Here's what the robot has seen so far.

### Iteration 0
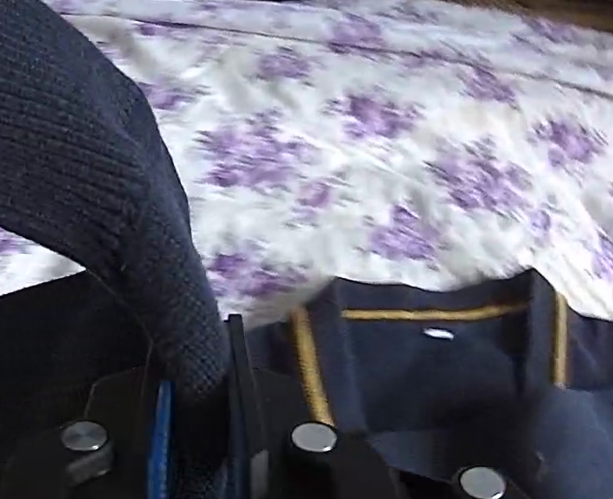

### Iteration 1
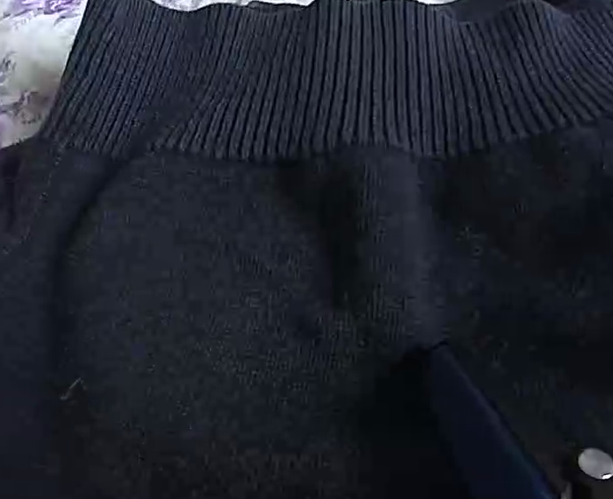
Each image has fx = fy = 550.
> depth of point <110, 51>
Approx. 6.0 inches.
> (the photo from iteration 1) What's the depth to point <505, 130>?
Approx. 5.4 inches.
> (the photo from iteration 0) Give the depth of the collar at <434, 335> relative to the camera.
Approx. 11.4 inches.
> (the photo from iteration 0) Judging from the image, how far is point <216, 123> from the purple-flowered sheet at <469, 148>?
Approx. 7.2 inches.
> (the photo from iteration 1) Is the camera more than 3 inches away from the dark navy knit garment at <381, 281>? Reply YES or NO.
YES.
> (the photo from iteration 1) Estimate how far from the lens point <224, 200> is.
Approx. 5.6 inches.
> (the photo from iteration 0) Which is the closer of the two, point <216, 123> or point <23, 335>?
Point <23, 335>.
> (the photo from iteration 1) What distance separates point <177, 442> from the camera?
Approx. 4.6 inches.
